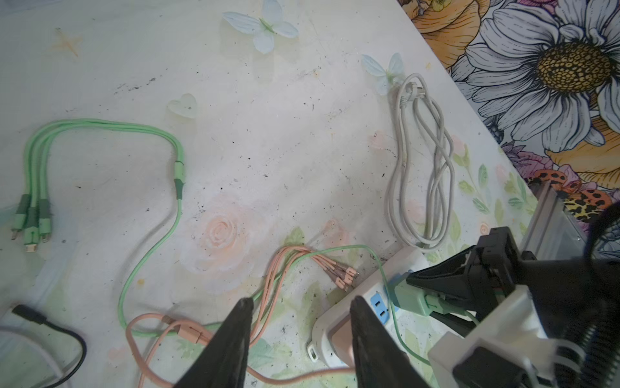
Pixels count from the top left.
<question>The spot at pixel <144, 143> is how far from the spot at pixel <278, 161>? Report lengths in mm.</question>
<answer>159 mm</answer>
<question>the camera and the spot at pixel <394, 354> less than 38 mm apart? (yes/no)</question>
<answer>no</answer>
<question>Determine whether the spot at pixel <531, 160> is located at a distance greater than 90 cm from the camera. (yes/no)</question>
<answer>no</answer>
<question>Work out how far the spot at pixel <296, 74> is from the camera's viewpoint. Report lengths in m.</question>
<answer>0.349 m</answer>
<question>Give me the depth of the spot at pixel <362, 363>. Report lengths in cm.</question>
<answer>8.0 cm</answer>
